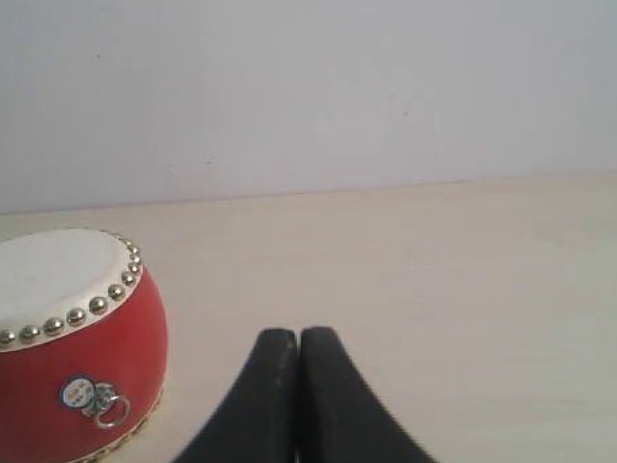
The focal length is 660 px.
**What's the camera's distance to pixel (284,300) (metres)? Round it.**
Pixel (284,300) sits about 0.53 metres away.

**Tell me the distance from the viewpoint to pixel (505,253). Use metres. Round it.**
The depth is 0.57 metres.

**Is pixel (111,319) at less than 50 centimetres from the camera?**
Yes.

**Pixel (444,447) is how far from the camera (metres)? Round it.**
Around 0.39 metres.

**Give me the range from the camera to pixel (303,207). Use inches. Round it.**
Approximately 27 inches.

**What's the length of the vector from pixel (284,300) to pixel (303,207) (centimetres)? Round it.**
It's about 17 centimetres.

